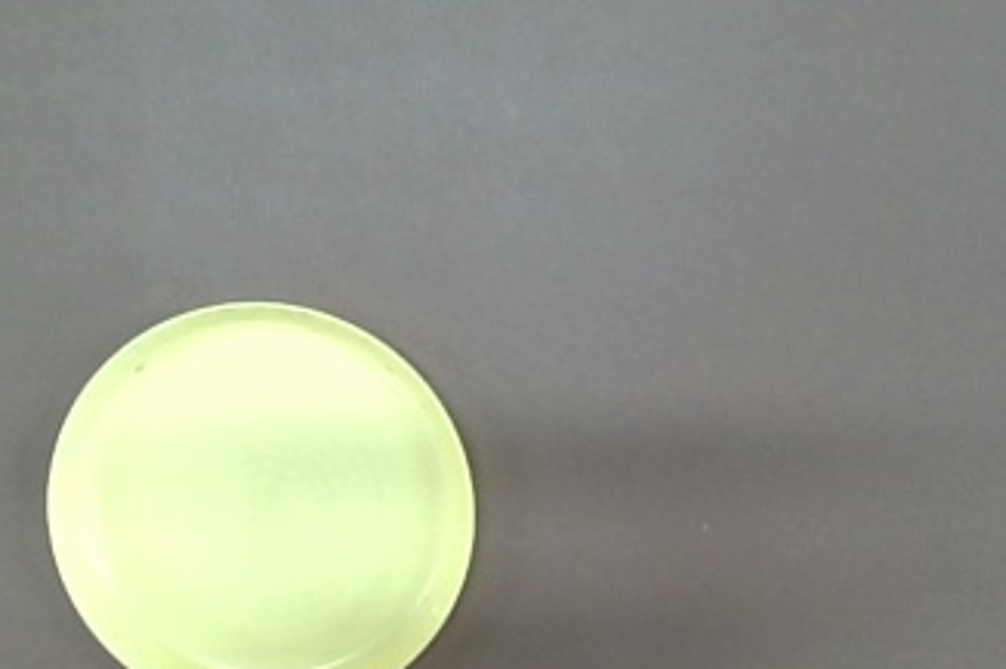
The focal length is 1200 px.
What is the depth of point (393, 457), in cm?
52.9
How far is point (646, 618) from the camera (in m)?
0.548
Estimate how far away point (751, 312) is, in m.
0.522
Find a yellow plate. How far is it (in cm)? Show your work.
Position in the image: (257, 476)
Edge pixels: (47, 510), (473, 510)
Apparent size = 473 − 47 = 426 px
Real size ≈ 18.7 cm
Distance from the camera = focal length × real size / apparent size = 1200 × 18.7 / 426 = 52.7 cm
